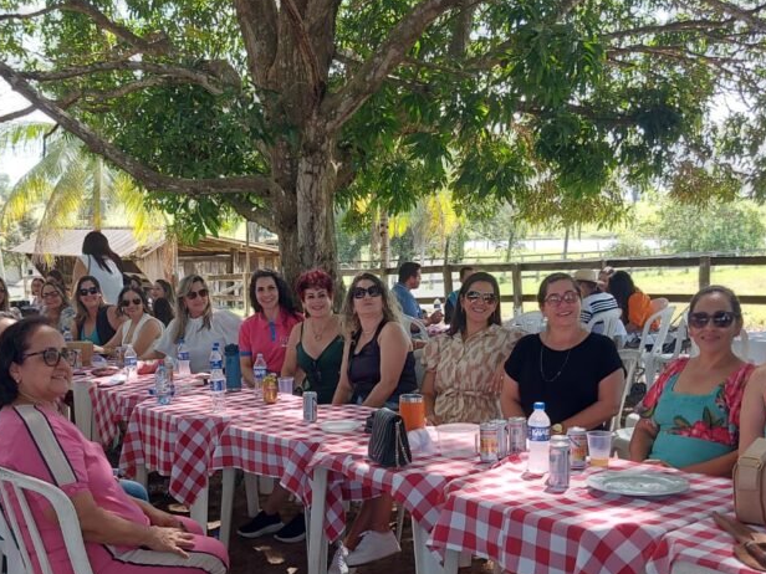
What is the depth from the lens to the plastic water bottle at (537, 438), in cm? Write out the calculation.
Edges: (540, 402), (538, 476)
True size parallel to the image plane ≈ 26.0 cm
Size in pixels = √((540 − 538)² + (476 − 402)²) = 74 px
Focal length ≈ 780 px
Depth = focal length × true size ÷ size in pixels = 780 × 26.0 ÷ 74 = 274.1 cm
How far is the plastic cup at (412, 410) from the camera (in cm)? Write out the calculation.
Edges: (413, 393), (413, 430)
True size parallel to the image plane ≈ 15.1 cm
Size in pixels = 430 − 393 = 37 px
Depth = focal length × true size ÷ size in pixels = 780 × 15.1 ÷ 37 = 318.3 cm
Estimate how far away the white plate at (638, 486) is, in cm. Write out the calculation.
Edges: (586, 480), (689, 487)
True size parallel to the image plane ≈ 32.6 cm
Size in pixels = √((689 − 586)² + (487 − 480)²) = 103 px
Depth = focal length × true size ÷ size in pixels = 780 × 32.6 ÷ 103 = 246.9 cm
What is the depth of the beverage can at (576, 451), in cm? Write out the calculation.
Edges: (576, 427), (578, 470)
True size parallel to the image plane ≈ 15.0 cm
Size in pixels = √((578 − 576)² + (470 − 427)²) = 43 px
Depth = focal length × true size ÷ size in pixels = 780 × 15.0 ÷ 43 = 272.1 cm
